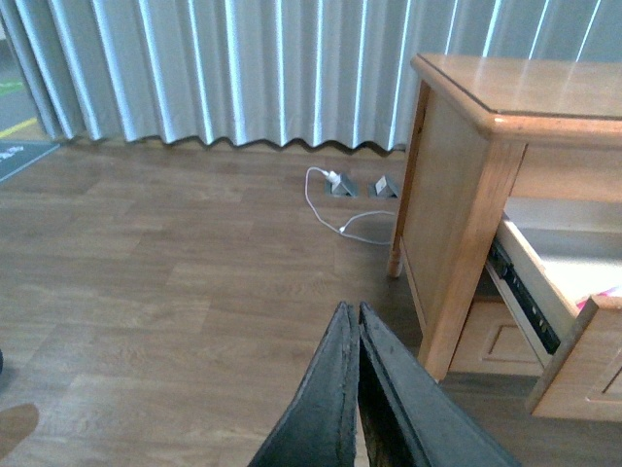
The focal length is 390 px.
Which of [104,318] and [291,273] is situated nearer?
[104,318]

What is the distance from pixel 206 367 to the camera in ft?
2.453

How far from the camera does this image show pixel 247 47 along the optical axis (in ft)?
4.684

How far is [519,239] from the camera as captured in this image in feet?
1.404

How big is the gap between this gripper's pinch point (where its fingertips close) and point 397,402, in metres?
0.036

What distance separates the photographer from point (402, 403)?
67 mm

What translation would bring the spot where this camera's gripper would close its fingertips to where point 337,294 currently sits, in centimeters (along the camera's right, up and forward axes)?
(5.7, -11.2, 84.1)

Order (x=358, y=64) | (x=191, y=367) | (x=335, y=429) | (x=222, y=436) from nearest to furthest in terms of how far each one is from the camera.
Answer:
1. (x=335, y=429)
2. (x=222, y=436)
3. (x=191, y=367)
4. (x=358, y=64)

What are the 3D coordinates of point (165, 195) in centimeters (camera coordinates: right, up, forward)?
(-49.5, 15.1, 132.1)

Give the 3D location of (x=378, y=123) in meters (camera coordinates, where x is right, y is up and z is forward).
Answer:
(0.280, 0.479, 1.598)

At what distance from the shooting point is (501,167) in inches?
15.93

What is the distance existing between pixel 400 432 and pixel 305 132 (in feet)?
5.350

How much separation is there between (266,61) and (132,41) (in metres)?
0.492

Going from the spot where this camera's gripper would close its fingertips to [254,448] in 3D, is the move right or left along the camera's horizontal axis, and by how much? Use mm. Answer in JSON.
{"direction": "left", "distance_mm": 99}

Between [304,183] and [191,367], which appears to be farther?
[304,183]

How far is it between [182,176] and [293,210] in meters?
0.479

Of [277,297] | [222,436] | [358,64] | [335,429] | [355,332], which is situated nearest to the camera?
[335,429]

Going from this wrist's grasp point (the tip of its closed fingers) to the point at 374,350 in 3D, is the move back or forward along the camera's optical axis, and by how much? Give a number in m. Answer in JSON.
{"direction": "back", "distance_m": 0.023}

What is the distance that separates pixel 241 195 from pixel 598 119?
1.100m

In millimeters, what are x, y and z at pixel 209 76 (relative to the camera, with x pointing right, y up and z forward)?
(-389, 626, 1484)

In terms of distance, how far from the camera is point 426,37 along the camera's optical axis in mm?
1382

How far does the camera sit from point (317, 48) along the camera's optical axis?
139.8 centimetres

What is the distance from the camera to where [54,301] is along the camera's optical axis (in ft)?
2.896

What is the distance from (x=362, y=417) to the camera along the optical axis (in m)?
0.082

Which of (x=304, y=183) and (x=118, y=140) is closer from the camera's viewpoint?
(x=304, y=183)

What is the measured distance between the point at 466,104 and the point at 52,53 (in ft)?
5.297

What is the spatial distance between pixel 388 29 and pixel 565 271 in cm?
118.9
